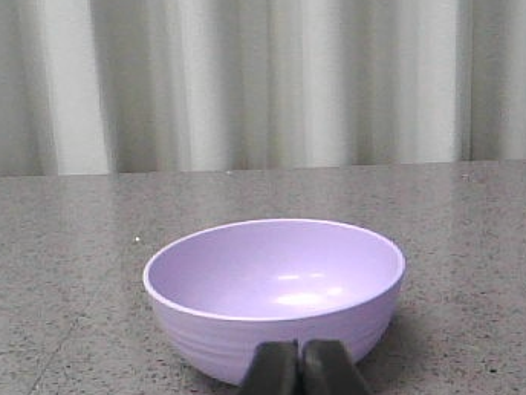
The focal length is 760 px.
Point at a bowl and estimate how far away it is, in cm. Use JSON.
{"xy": [236, 285], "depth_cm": 43.5}
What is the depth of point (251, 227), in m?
0.444
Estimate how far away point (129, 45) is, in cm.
77.7
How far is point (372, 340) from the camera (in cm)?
36.2
